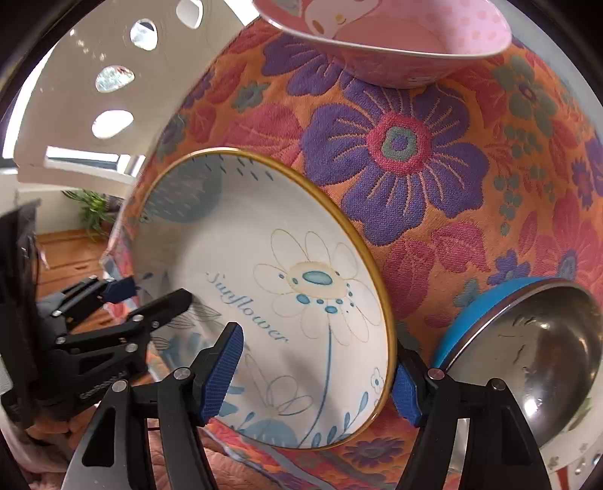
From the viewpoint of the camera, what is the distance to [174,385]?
0.060m

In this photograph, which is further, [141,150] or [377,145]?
[141,150]

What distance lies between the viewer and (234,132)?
0.159 m

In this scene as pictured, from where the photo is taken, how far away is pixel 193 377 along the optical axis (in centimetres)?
6.7

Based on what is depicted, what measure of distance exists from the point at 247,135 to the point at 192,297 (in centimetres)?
12.9

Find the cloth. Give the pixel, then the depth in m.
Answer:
[414, 150], 0.121 m

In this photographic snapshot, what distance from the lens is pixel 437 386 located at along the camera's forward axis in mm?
63

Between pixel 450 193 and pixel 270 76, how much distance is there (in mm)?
161

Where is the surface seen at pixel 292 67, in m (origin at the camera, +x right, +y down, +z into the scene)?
(-0.008, -0.155, 0.131)

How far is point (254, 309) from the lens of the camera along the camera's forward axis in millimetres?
141

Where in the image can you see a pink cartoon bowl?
(395, 38)

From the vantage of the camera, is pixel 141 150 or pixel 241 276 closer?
pixel 241 276

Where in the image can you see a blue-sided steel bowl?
(528, 358)

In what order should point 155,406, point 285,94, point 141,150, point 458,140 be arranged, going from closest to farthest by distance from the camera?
point 155,406, point 458,140, point 285,94, point 141,150

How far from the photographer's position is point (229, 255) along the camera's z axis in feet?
0.462

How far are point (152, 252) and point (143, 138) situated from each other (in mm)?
237

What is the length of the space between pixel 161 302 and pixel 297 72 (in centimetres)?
19.6

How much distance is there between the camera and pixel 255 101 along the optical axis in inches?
5.78

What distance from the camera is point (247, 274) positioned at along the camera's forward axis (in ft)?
0.456

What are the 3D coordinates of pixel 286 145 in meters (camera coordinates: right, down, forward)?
(-0.012, -0.085, 0.147)
